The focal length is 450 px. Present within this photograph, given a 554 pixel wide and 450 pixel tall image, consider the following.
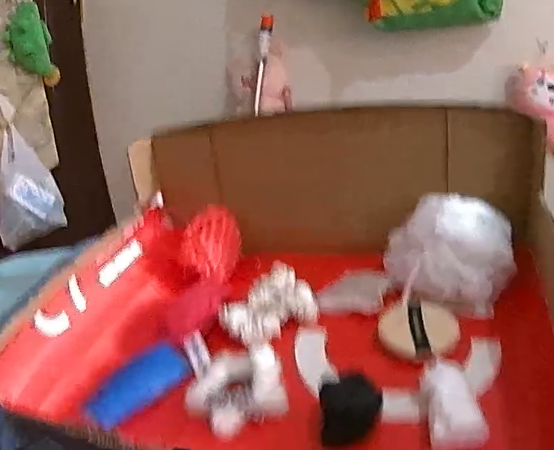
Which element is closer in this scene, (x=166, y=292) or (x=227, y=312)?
(x=227, y=312)

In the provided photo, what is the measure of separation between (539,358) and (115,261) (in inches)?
13.51

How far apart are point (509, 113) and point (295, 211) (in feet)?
0.659

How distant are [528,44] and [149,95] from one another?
43.31 inches

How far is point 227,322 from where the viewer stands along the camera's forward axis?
0.961 feet

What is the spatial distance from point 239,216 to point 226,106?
947mm

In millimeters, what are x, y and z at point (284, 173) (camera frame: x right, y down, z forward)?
(5, -45, 394)

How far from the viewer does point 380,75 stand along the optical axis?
111.3cm

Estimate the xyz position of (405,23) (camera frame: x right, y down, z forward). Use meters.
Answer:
(0.265, -0.484, 0.944)

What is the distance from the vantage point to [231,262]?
39.4 cm

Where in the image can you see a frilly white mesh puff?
[451,252]

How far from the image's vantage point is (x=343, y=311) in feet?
1.049

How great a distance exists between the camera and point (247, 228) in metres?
0.427

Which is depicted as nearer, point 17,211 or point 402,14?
point 402,14

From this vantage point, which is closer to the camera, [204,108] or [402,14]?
[402,14]

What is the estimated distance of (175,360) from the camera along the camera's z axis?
0.921 feet

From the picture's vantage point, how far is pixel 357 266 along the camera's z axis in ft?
1.243

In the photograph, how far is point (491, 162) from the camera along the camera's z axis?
0.324m
